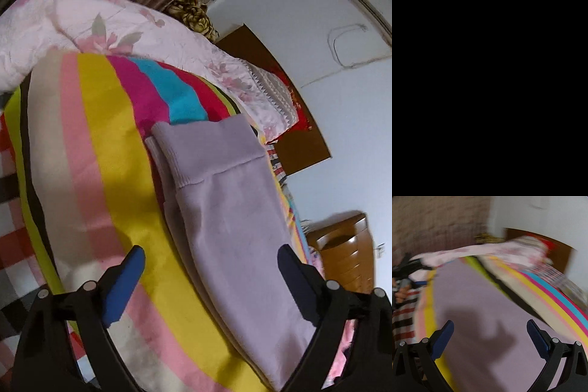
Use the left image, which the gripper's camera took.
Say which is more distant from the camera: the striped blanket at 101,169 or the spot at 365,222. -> spot at 365,222
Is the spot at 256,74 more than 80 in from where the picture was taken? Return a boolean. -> False
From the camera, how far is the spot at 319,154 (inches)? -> 51.2
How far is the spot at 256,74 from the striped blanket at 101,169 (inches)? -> 52.4
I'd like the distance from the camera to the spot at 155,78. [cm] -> 19.7
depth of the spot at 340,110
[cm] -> 109.2
